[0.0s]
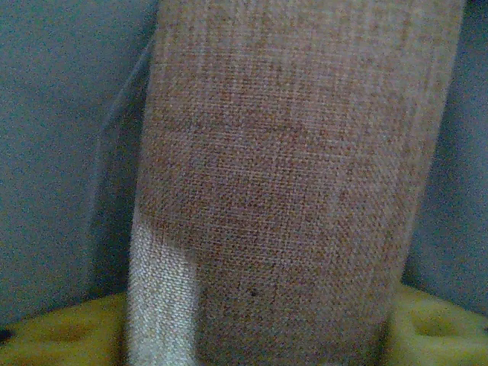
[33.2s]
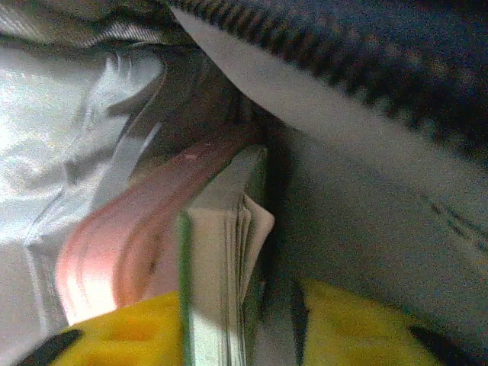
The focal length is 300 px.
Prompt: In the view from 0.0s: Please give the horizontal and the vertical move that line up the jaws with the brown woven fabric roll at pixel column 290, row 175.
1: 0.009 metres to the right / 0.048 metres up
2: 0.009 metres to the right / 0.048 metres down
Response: 1

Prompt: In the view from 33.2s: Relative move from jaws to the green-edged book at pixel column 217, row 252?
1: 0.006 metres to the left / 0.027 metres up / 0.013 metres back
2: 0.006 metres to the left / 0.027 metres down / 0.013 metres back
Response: 1

